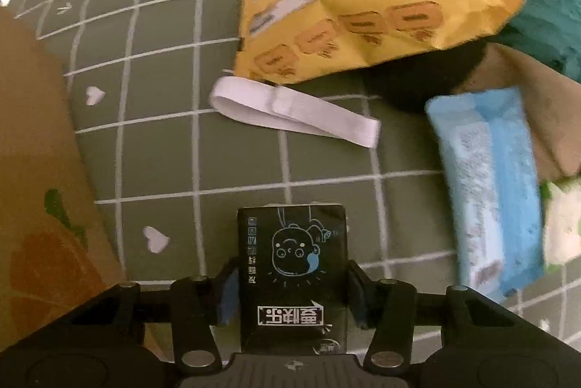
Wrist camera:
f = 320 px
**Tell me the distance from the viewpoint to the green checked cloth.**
16.5 cm

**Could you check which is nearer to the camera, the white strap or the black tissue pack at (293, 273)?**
the black tissue pack

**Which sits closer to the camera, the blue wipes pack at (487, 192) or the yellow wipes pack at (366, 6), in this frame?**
the yellow wipes pack

